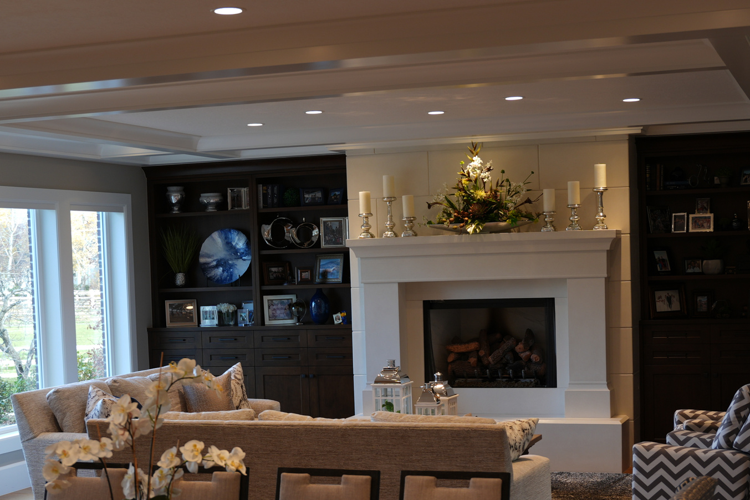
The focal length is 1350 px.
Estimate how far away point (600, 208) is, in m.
11.054
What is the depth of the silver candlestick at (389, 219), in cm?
1177.4
